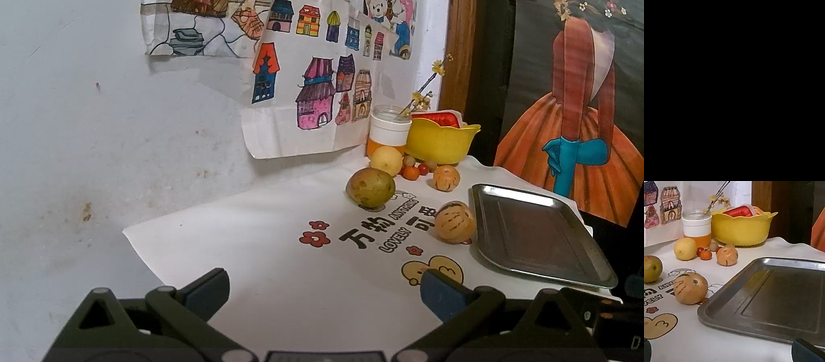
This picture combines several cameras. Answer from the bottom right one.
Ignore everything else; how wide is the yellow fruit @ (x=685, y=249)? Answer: Something like 5.8 centimeters.
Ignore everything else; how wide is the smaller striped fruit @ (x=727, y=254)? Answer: Something like 4.9 centimeters.
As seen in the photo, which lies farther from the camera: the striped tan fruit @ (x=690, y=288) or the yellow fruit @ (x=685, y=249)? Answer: The yellow fruit lies farther out.
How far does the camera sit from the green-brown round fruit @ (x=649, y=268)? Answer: Approximately 37.5 centimeters.
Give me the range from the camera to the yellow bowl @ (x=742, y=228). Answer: The yellow bowl @ (x=742, y=228) sits about 57.7 centimeters away.
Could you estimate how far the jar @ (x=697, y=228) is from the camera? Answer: Somewhere near 56.1 centimeters.
